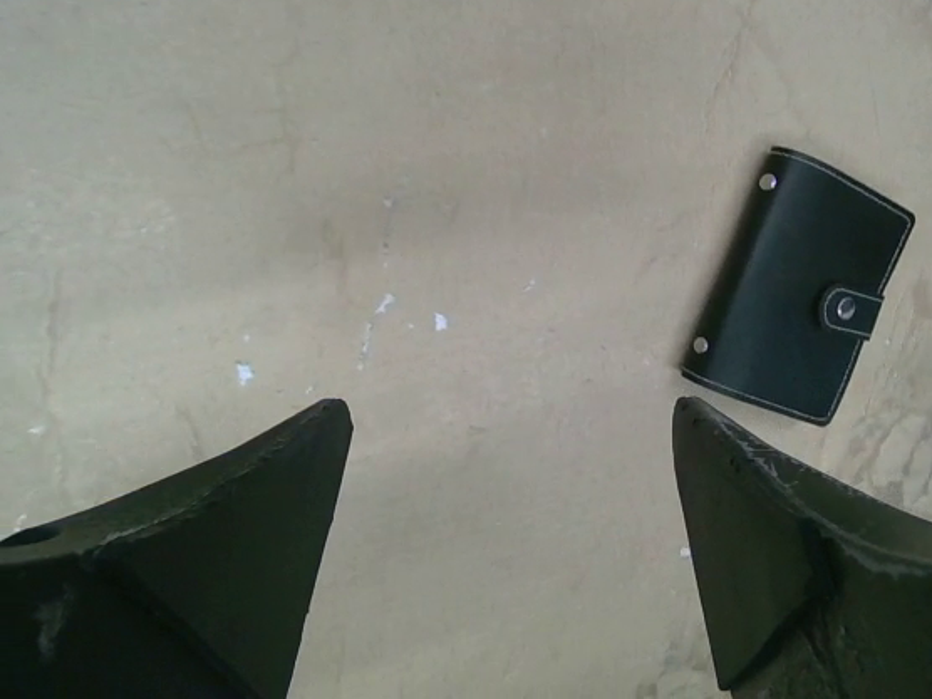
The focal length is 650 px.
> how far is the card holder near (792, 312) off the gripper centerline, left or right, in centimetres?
The lateral offset of the card holder near (792, 312) from the gripper fingertips is 11.4 cm to the right.
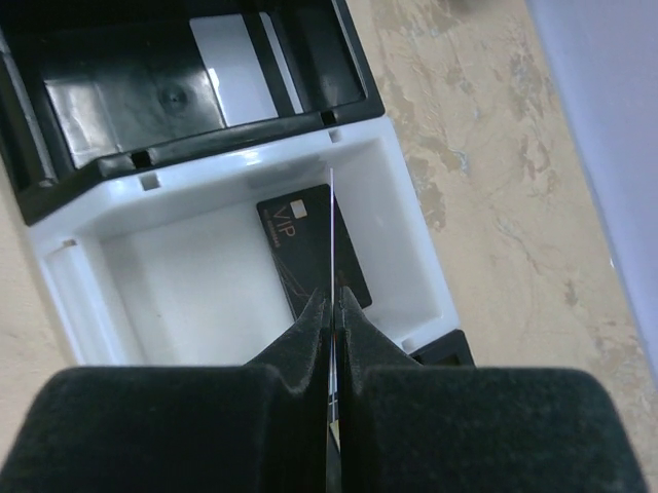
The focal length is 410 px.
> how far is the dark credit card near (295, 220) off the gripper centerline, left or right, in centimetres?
The lateral offset of the dark credit card near (295, 220) from the gripper fingertips is 2.5 cm to the left.
